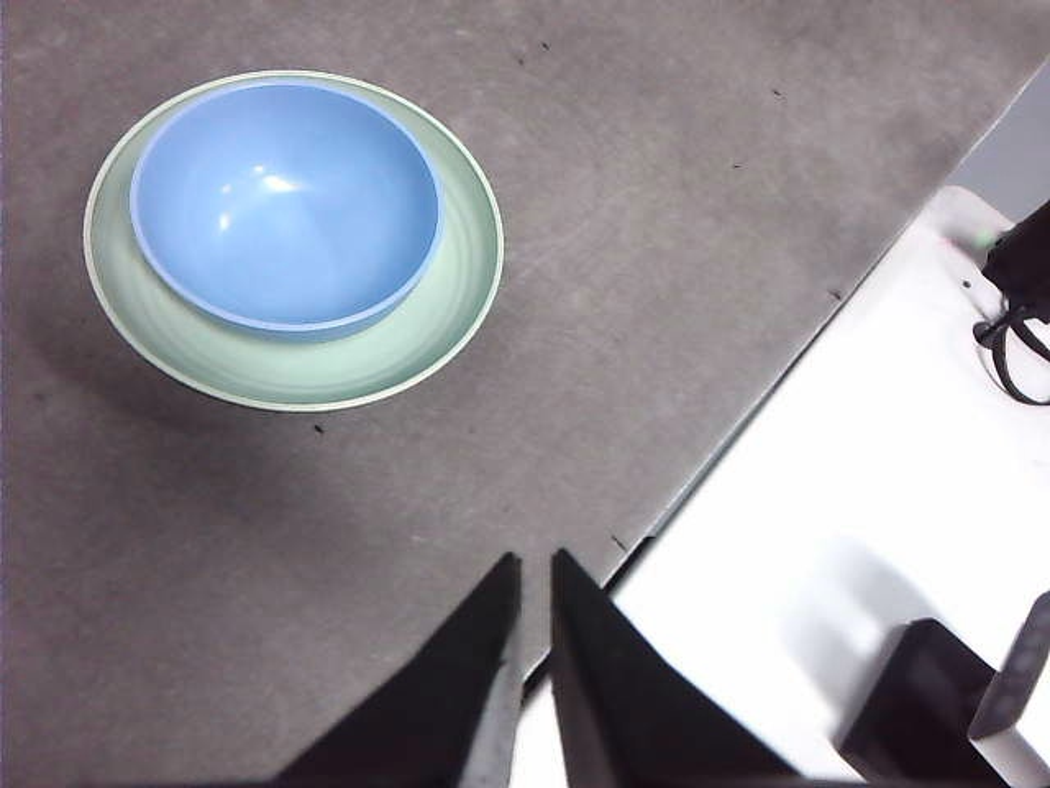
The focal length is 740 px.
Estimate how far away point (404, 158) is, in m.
0.386
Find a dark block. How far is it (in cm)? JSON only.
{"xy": [919, 714], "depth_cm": 37.3}
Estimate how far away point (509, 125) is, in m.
0.462
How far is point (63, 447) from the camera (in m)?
0.337
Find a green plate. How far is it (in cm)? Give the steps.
Location: (445, 314)
Endpoints: (84, 242), (502, 242)
Size in the image = 502 − 84 = 418 px
Real size ≈ 19.8 cm
Depth = focal length × real size / size in the image = 740 × 19.8 / 418 = 35.1 cm
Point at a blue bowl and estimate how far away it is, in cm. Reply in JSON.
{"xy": [283, 204], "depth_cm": 40.9}
